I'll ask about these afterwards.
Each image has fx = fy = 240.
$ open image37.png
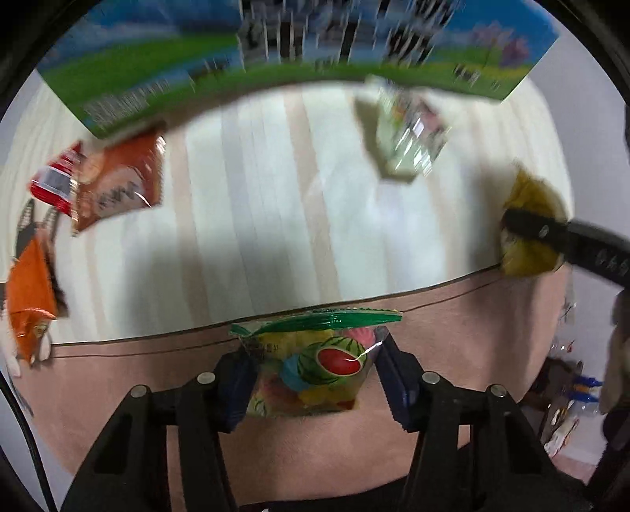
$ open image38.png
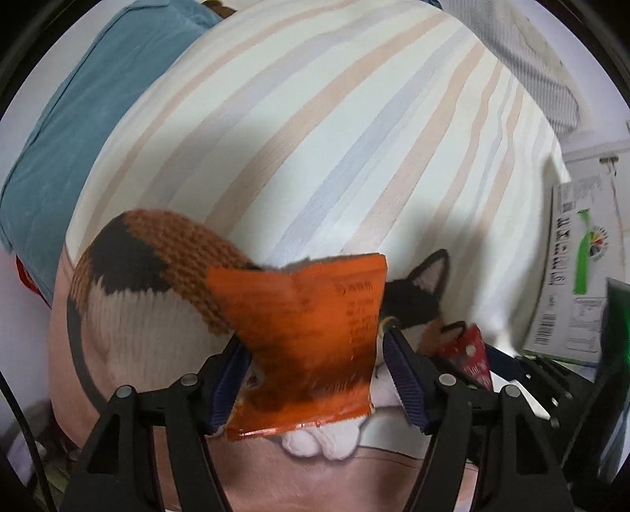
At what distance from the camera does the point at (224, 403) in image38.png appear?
7.6 cm.
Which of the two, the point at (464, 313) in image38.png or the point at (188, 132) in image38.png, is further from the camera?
The point at (464, 313) in image38.png.
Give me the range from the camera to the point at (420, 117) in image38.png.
13.3 cm.
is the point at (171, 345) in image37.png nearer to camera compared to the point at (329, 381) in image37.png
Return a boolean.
False
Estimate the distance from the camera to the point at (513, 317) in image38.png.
16.3 cm.
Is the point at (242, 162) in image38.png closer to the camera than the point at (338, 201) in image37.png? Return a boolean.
True
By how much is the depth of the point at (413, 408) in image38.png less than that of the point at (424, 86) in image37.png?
7.7 cm.
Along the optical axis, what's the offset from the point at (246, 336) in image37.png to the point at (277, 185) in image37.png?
4.8 cm.
